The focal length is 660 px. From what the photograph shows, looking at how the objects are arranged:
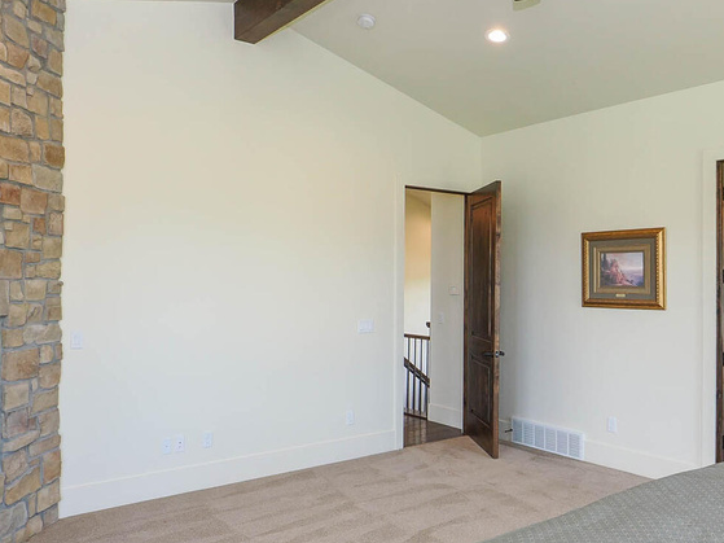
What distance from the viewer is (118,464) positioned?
431cm

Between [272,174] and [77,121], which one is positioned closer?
[77,121]

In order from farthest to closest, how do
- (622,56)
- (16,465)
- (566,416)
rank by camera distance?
(566,416)
(622,56)
(16,465)

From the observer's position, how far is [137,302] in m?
4.39

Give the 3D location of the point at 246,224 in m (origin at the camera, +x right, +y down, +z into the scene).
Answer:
(-0.83, -0.34, 4.85)

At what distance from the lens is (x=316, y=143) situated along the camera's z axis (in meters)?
5.22

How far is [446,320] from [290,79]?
2.84 metres

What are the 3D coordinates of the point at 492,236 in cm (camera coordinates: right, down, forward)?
(109, -29, 545)

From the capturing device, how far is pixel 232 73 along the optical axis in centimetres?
477

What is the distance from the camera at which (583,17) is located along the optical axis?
4085 mm

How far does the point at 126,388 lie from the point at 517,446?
335 cm

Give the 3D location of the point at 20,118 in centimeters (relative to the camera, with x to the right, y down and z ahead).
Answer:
(-190, -85, 375)

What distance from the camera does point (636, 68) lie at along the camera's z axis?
457cm

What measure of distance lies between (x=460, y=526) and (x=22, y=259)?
115 inches

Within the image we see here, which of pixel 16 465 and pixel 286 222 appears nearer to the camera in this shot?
pixel 16 465

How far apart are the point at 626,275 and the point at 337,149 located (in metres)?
2.47

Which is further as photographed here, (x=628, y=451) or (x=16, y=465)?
(x=628, y=451)

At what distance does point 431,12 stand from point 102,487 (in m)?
3.72

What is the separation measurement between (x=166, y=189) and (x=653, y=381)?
3771 millimetres

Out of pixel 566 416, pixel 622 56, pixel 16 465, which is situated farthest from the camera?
pixel 566 416

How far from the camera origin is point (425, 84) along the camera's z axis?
5.47 meters

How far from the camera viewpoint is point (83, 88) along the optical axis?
4194 mm

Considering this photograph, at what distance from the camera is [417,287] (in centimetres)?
998
